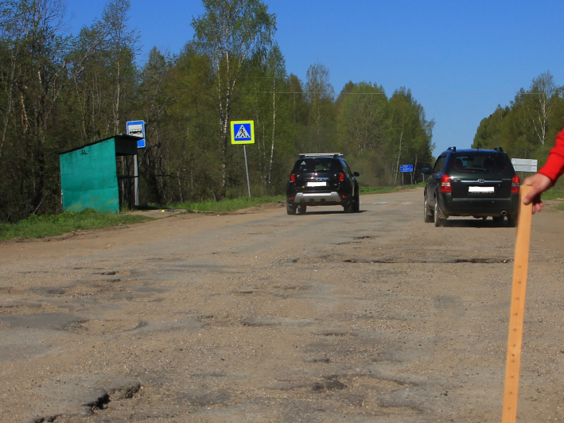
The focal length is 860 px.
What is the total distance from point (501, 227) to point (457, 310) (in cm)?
1122

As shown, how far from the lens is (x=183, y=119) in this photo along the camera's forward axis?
175ft

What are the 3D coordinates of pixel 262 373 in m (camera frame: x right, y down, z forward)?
(-0.11, 0.94, 5.06)

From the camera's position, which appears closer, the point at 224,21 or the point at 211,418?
the point at 211,418

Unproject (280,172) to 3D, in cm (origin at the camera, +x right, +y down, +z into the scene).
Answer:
(-4, -313, 6913)

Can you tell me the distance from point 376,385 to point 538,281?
492 centimetres

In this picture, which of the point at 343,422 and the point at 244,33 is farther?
the point at 244,33

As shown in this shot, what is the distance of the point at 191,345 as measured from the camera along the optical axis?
5925mm

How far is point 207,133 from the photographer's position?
5698 centimetres

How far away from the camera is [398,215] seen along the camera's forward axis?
77.2 feet

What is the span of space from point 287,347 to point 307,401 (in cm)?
142

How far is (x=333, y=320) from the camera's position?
6848mm

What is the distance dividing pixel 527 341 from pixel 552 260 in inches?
226

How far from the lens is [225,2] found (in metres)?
55.7

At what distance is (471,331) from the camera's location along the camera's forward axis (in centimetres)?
636

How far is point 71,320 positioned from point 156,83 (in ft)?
136

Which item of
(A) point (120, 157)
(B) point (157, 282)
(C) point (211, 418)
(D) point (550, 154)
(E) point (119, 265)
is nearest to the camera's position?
(D) point (550, 154)

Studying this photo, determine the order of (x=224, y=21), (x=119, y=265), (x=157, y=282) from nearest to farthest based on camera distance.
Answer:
(x=157, y=282)
(x=119, y=265)
(x=224, y=21)

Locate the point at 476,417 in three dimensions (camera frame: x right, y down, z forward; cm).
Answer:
(92, 98, 401)

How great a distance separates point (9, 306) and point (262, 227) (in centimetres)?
1127

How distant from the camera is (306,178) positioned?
2575cm

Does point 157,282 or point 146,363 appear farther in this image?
point 157,282

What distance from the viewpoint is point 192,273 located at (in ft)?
32.9
